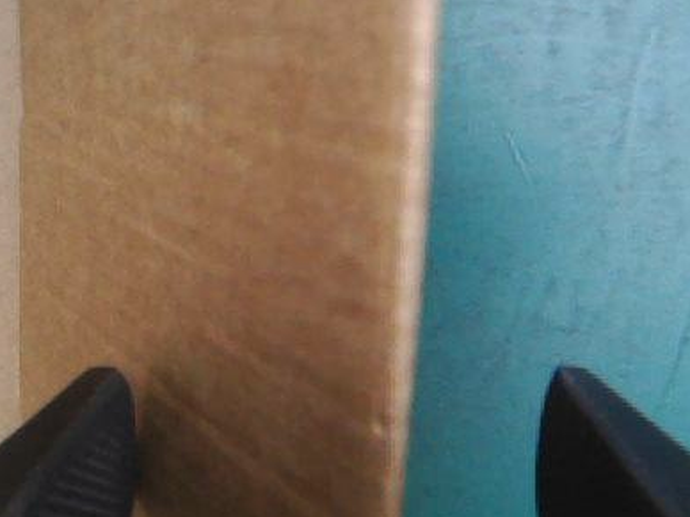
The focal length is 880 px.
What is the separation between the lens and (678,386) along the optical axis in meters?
0.199

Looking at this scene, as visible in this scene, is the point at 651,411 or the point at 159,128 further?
the point at 651,411

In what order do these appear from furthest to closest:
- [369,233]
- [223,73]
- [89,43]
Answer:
[89,43] → [223,73] → [369,233]

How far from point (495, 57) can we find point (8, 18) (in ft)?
0.340

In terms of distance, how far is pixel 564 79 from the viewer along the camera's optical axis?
18.4 cm

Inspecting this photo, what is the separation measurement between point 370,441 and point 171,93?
5.5 centimetres

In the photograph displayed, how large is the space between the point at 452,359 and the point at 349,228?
0.393ft

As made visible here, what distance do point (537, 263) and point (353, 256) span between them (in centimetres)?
11.6

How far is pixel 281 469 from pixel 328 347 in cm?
1.8

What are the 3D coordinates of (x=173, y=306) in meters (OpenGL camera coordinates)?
(-0.023, -0.007, -0.120)

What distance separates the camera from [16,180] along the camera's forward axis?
191 mm

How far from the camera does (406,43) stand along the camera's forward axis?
0.251 feet

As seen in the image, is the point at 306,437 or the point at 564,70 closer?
the point at 306,437

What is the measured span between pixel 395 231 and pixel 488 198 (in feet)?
0.375

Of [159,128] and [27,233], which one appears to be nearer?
[159,128]

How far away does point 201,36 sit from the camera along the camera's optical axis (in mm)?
106

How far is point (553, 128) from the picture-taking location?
0.611 ft

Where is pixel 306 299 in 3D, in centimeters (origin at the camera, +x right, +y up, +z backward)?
(-0.4, -0.4, -9.2)

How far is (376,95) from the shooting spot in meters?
0.079

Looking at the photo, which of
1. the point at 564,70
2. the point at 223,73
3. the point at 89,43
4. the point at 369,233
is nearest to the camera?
the point at 369,233

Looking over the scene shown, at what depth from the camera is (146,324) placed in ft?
0.420

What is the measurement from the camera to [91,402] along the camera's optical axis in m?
0.106

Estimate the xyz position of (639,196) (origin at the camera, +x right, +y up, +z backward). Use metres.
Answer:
(0.063, 0.013, -0.189)
